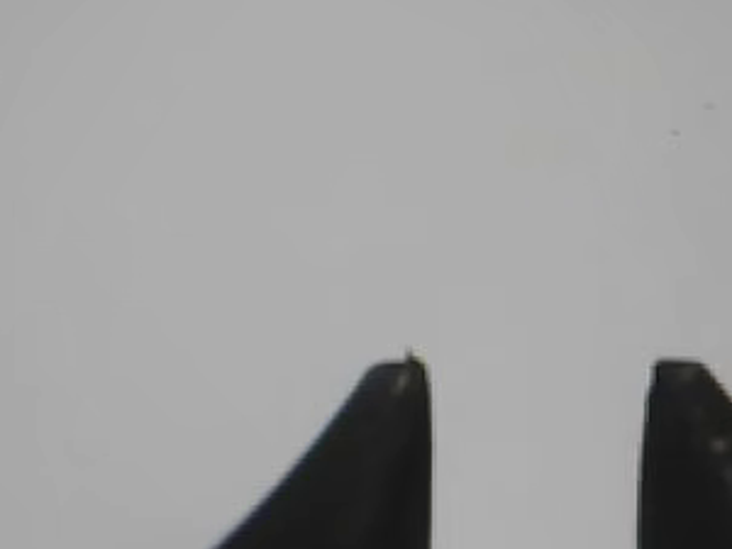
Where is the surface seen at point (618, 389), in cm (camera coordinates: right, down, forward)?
(7.6, 3.5, 36.3)

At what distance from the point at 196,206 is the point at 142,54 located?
0.083 metres

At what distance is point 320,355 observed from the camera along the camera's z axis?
15.20 inches

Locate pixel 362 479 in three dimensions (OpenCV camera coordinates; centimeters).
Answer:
(0.0, 1.6, 9.5)

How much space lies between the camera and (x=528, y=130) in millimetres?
426

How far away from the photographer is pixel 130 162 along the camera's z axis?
44.5 cm

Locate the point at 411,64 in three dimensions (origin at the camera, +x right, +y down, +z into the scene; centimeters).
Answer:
(1.7, -8.0, 45.4)

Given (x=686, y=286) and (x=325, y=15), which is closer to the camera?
(x=686, y=286)

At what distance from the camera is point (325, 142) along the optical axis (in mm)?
437

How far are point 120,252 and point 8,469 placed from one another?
0.259 feet

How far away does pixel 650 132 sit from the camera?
1.369 ft

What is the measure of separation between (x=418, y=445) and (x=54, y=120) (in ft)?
1.252

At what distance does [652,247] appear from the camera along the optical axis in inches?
15.34

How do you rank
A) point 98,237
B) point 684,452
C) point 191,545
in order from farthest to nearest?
point 98,237, point 191,545, point 684,452

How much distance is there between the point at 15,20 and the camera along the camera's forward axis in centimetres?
49.7

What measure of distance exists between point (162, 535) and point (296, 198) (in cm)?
12.1

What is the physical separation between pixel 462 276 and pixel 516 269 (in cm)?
1.8

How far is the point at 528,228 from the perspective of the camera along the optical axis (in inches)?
15.82

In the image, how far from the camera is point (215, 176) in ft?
1.426

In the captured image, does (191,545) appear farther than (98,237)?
No

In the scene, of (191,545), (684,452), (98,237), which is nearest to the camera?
(684,452)

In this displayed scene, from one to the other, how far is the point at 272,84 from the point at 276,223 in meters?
0.067

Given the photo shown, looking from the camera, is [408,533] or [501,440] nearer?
[408,533]
